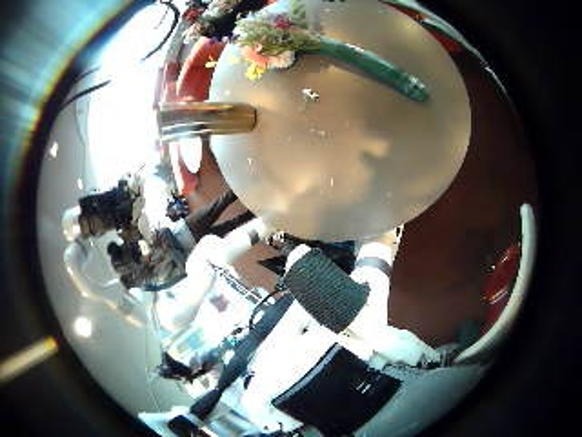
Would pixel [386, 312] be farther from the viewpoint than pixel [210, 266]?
no
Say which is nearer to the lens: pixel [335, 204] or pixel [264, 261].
pixel [335, 204]
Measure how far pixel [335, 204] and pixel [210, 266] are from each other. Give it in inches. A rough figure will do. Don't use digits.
eighteen inches
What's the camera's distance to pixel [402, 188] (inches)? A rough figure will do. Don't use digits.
nine inches
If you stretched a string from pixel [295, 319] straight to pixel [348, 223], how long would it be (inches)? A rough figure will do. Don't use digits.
ten inches
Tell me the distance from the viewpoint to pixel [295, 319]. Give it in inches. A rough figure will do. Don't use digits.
eight inches
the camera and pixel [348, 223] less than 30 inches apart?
yes
